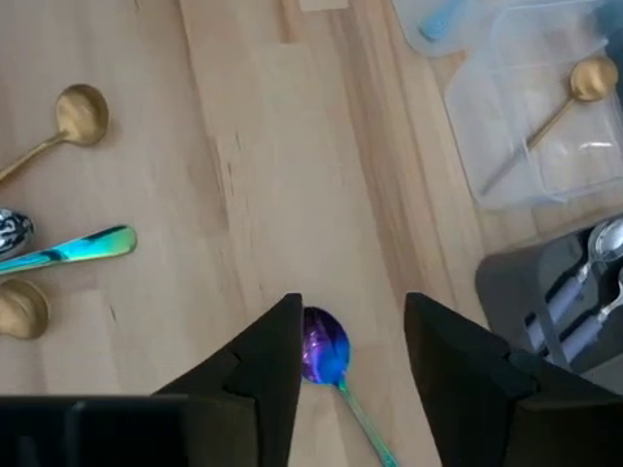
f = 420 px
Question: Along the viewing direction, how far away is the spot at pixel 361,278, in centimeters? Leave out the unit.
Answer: 32.1

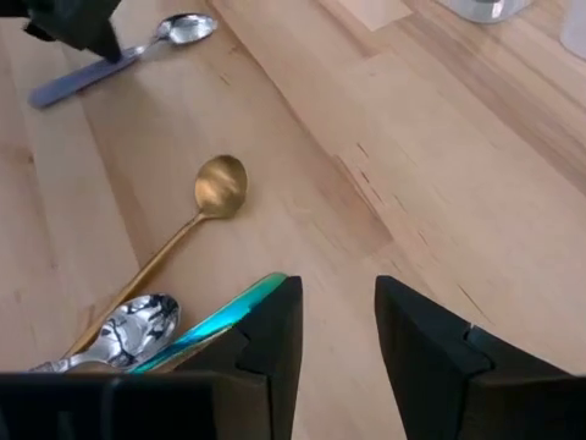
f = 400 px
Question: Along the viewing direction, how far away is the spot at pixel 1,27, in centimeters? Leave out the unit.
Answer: 38.9

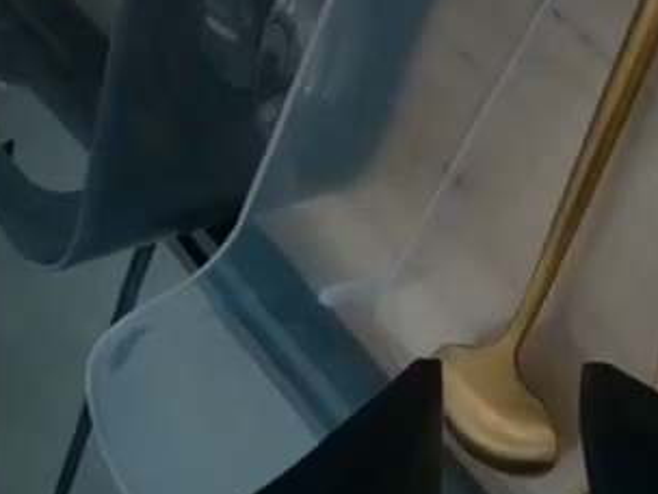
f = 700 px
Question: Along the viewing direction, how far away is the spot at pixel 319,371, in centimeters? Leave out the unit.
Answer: 19.7

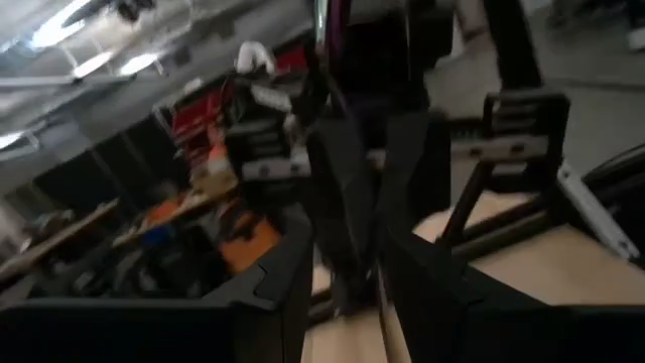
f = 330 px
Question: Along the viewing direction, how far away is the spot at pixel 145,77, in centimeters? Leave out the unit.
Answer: 409.6

